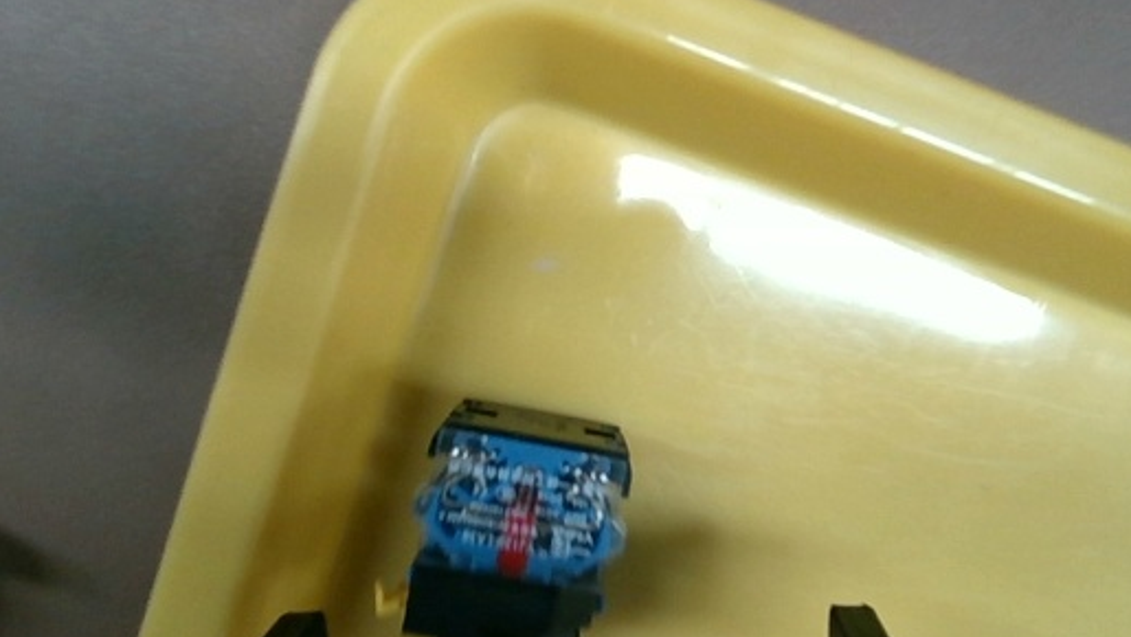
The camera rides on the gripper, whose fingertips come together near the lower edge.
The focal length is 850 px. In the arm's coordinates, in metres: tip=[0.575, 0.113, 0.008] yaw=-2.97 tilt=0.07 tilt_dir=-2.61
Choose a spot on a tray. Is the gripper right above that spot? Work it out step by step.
Tray: pixel (941, 356)
Going straight down, the gripper lands at: (579, 624)
Offset right in the image ~ 0.075 m
Offset up in the image ~ 0.049 m
Image right, in the arm's axes = (cos(yaw), sin(yaw)) = (cos(-2.97), sin(-2.97)) = (-0.985, -0.171)
Image up, in the arm's axes = (-sin(yaw), cos(yaw)) = (0.171, -0.985)
Move = offset right * image right + offset up * image up = 0.075 * (-0.985, -0.171) + 0.049 * (0.171, -0.985) = (-0.065, -0.061) m
Target = tip + move = (0.575, 0.113) + (-0.065, -0.061) = (0.510, 0.052) m
Distance to move = sqrt((-0.065)**2 + (-0.061)**2) = 0.089 m
Lined up (within 0.02 m)? 0.089 >= 0.02, so no
